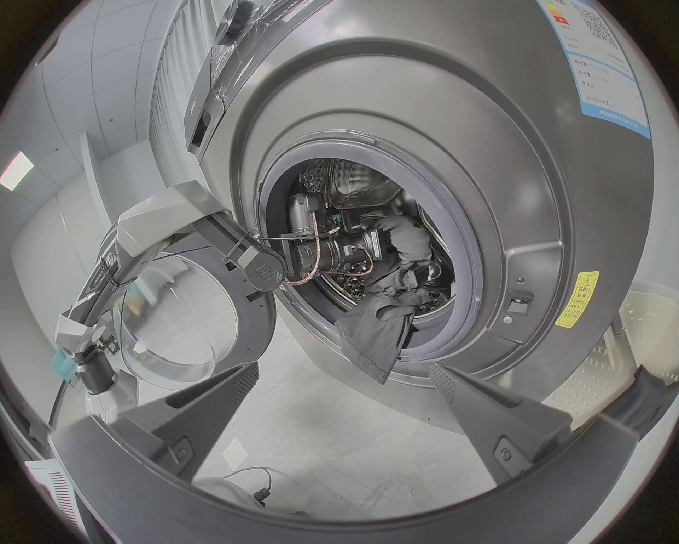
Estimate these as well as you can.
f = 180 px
From the camera, how far is the surface at (203, 169)?
(1) 29.5 cm
(2) 41.6 cm
1
Tell me the distance from the camera to the surface at (431, 425).
(1) 36.3 cm
(2) 20.5 cm
1
What is the distance between the surface at (255, 320) and the surface at (323, 333), measured point to point?
(1) 15.0 cm
(2) 8.4 cm
(3) 26.6 cm
1
What's the distance from my viewpoint to the surface at (414, 362)?
(1) 12.5 cm
(2) 24.3 cm
2
camera to the surface at (463, 197) distance pls
(1) 10.5 cm
(2) 5.9 cm
1
From the surface at (203, 169), how far is the surface at (431, 425)?
(1) 81.3 cm
(2) 46.1 cm
1
